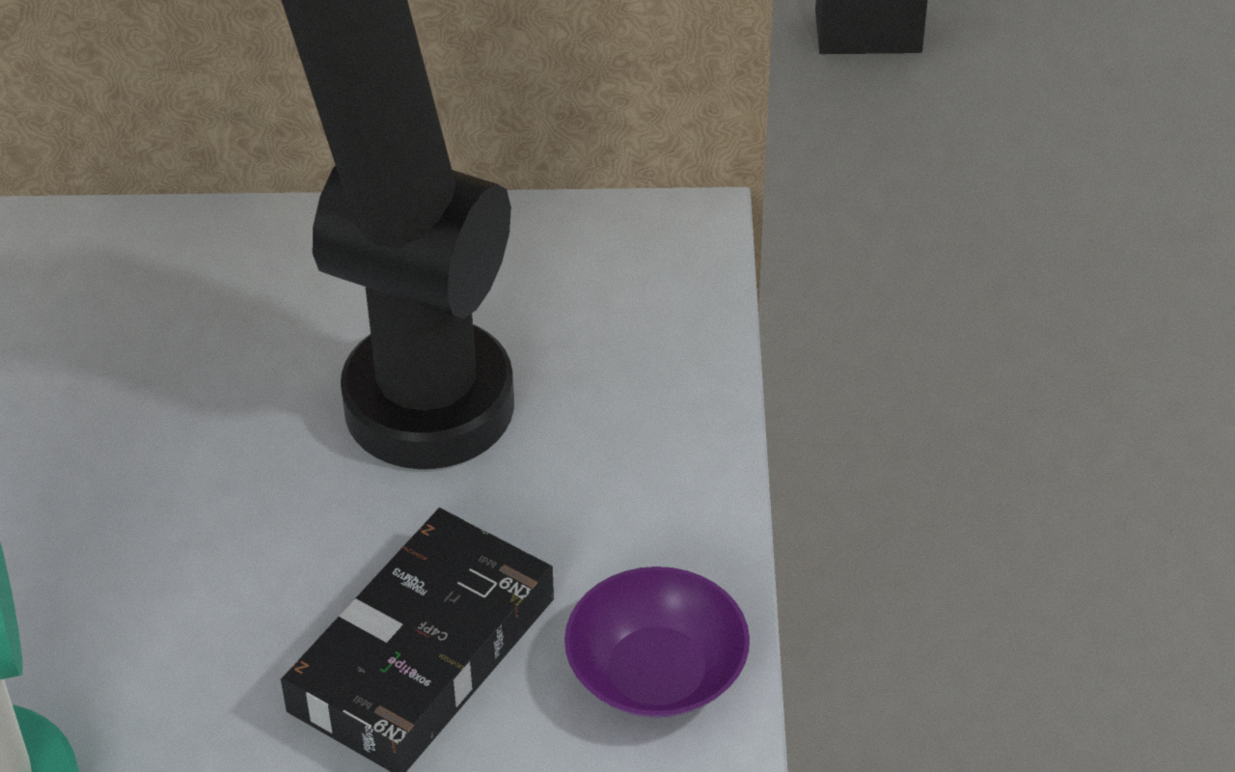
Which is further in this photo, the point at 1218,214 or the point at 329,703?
the point at 1218,214

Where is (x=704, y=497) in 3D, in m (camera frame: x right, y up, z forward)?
(0.056, -0.072, 1.614)

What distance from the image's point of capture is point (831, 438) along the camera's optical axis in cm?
253.0

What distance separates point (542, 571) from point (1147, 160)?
147.5 centimetres

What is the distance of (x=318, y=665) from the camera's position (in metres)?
1.483

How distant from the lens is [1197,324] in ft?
8.640

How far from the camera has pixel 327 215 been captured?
1.520 meters

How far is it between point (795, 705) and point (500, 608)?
0.846 meters

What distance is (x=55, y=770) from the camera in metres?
1.433

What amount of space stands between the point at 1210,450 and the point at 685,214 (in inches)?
36.34

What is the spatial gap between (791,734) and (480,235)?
2.938 feet

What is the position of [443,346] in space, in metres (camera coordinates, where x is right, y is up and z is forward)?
(-0.110, 0.025, 1.582)

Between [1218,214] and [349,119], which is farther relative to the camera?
[1218,214]

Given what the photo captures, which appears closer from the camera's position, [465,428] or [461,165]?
[465,428]

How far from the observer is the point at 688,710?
1463 mm

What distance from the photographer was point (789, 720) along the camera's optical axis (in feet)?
7.534

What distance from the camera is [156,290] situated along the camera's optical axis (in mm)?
1746

